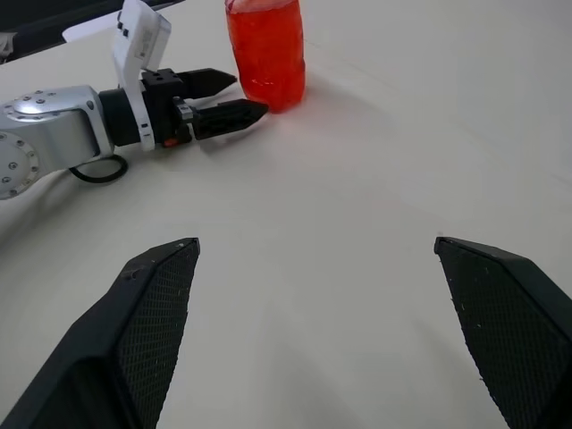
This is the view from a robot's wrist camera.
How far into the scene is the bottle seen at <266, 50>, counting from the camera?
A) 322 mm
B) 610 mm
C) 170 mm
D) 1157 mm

A

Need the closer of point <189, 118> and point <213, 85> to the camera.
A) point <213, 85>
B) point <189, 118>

B

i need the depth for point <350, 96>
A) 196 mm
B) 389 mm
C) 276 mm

B

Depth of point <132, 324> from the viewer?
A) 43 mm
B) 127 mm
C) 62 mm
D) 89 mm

C

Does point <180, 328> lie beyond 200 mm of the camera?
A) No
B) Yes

A

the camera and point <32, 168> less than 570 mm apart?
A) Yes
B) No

A

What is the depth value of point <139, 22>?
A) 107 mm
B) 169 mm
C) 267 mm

C

